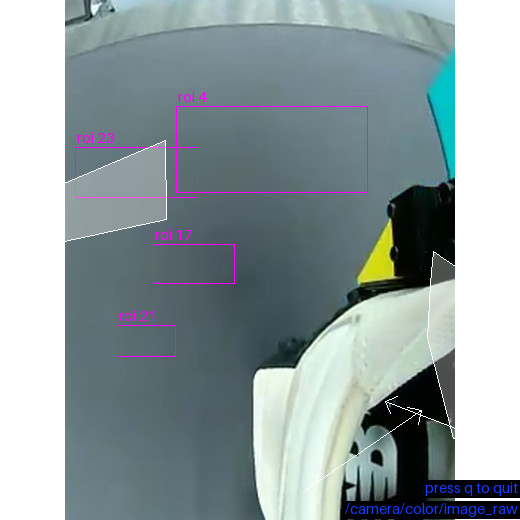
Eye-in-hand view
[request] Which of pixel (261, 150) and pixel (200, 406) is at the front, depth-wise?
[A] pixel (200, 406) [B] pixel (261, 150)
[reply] [A]
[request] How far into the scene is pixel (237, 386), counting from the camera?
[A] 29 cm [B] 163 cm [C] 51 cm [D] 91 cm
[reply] [A]
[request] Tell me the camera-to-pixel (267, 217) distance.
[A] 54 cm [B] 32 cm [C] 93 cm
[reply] [B]
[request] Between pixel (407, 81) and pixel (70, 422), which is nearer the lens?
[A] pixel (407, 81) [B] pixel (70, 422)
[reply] [B]
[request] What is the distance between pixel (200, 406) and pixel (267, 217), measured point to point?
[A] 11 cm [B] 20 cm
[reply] [B]
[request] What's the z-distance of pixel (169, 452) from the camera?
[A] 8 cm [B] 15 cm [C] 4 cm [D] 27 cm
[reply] [D]
